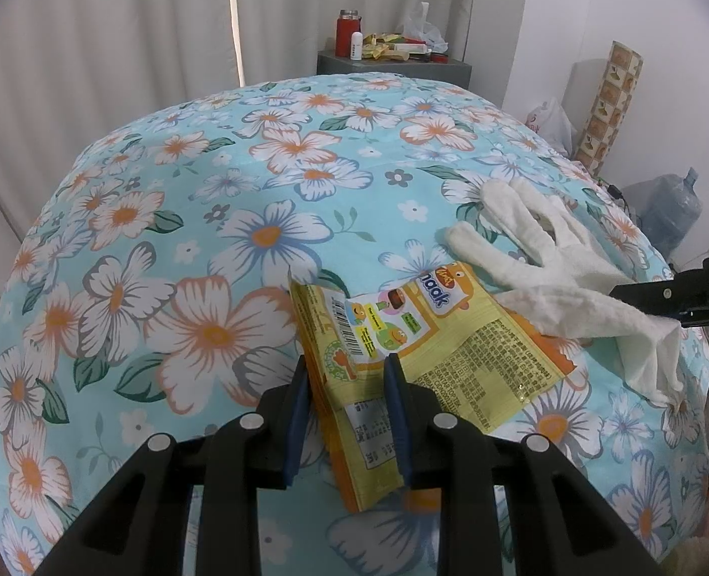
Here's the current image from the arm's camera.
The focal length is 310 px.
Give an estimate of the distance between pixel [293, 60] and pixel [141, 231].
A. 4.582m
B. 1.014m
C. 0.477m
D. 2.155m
B
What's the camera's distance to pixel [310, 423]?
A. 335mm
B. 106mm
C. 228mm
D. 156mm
B
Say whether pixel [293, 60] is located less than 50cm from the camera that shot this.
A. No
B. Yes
A
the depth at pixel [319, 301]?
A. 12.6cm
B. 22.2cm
A
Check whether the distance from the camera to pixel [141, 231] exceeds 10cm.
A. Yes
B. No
A
